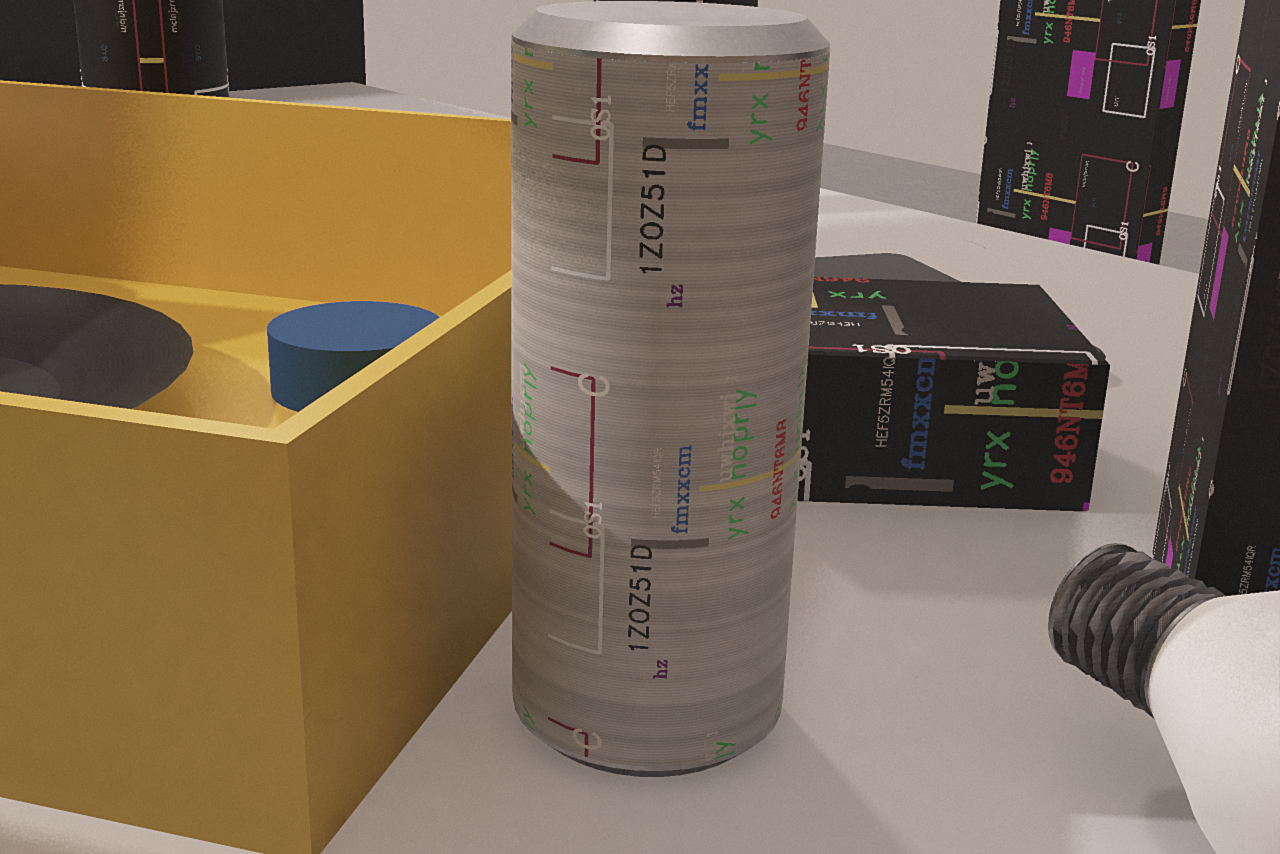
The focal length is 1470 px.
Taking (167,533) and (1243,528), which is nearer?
(167,533)

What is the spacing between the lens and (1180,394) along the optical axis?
348mm

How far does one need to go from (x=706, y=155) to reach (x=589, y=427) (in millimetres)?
49

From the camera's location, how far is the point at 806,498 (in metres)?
0.390

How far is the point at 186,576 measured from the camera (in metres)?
0.230

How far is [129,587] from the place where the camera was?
9.23 inches

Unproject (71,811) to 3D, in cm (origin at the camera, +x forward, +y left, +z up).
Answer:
(25.5, 9.9, -6.7)

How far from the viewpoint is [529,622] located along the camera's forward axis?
0.878 ft

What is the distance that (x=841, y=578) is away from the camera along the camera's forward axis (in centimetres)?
34.9

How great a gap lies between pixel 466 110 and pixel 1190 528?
0.782m

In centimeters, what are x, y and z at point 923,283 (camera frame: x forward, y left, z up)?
(44.3, -8.6, 4.3)

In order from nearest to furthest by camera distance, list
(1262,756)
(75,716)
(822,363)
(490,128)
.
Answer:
(1262,756) → (75,716) → (822,363) → (490,128)

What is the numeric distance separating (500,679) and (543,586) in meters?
0.047

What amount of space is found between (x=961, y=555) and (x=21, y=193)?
1.302ft

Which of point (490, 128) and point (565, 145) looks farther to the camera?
point (490, 128)

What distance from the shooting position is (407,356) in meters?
0.257

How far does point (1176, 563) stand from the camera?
0.317 metres
